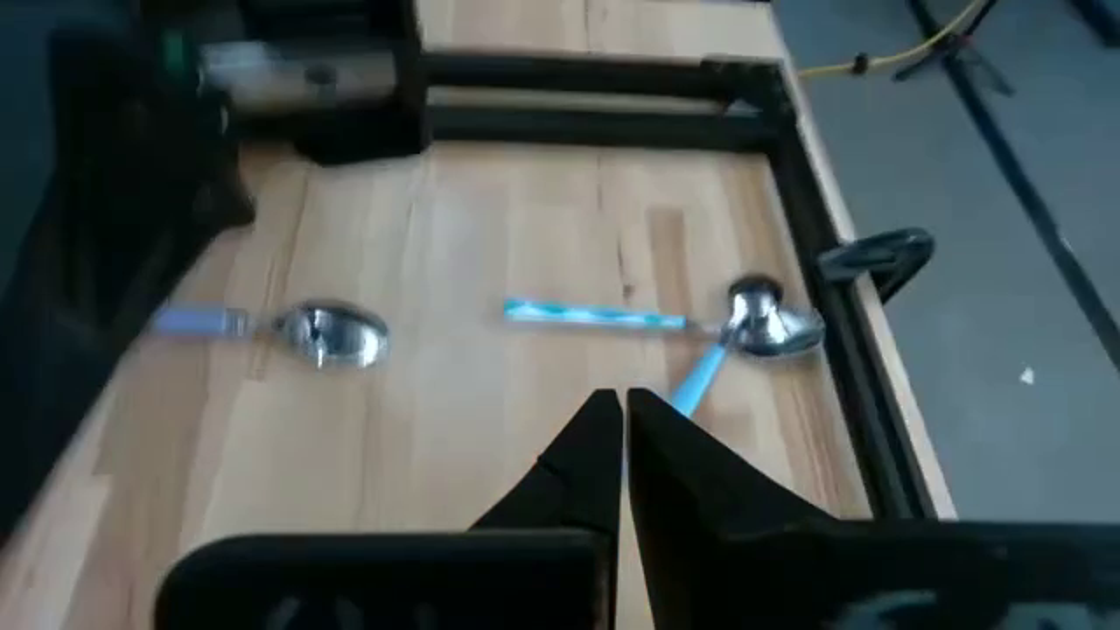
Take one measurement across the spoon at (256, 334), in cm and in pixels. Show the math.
Actual size ≈ 11.8 cm
Opposite edges: (160, 334), (387, 334)
Apparent size = 387 - 160 = 227 px
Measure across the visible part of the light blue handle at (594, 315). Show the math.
Actual size ≈ 10.4 cm
Opposite edges: (504, 309), (687, 323)
Apparent size = √((687 - 504)² + (323 - 309)²) = 184 px
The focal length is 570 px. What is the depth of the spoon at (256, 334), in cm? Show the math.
Depth = focal length × actual size / apparent size = 570 × 11.8 / 227 = 29.6 cm
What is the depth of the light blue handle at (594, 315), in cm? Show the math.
Depth = focal length × actual size / apparent size = 570 × 10.4 / 184 = 32.2 cm
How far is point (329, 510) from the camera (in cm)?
26.1
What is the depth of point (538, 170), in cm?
37.6
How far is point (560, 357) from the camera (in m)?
0.310
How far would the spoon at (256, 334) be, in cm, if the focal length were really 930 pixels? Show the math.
Depth = focal length × actual size / apparent size = 930 × 11.8 / 227 = 48.3 cm
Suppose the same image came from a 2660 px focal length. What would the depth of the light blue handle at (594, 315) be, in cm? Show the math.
Depth = focal length × actual size / apparent size = 2660 × 10.4 / 184 = 150.3 cm
